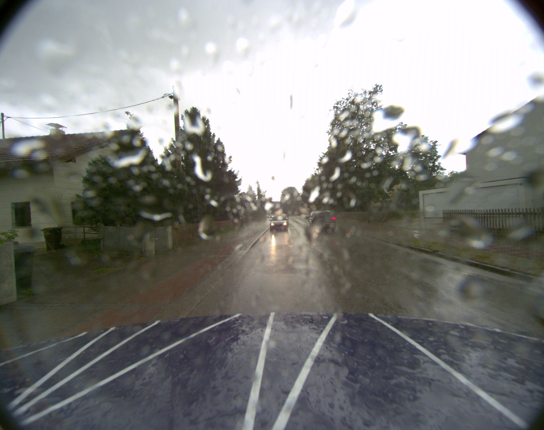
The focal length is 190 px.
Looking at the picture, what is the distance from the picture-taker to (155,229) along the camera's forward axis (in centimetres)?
902

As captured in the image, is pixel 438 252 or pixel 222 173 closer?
pixel 438 252

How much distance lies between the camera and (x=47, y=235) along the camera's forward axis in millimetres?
7640

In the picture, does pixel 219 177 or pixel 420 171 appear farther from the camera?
pixel 420 171

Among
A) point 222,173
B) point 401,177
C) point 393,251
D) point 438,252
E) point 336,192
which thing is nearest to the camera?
point 438,252

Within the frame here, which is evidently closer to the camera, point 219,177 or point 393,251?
point 393,251

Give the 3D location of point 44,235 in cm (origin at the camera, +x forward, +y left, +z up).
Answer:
(764, 915, -75)

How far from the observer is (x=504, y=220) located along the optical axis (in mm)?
7601

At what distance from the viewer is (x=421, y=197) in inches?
701

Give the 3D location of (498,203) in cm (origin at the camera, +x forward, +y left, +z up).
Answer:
(1359, -1607, 96)

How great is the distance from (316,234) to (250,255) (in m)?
6.98

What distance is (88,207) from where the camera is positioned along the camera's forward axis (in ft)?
24.3

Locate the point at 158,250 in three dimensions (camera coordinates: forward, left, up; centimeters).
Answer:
(774, 463, -134)

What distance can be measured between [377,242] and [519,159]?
1817 cm

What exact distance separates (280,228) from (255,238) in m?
5.51

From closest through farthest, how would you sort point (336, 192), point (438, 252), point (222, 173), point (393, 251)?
point (438, 252) < point (393, 251) < point (222, 173) < point (336, 192)

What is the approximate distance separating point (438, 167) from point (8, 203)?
3265 cm

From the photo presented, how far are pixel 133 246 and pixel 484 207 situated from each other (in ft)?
74.6

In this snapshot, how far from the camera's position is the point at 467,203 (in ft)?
49.4

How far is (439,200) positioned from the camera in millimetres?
16668

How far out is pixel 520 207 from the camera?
12.6 m

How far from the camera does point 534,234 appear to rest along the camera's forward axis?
674cm

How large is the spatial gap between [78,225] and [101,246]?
2.24 metres
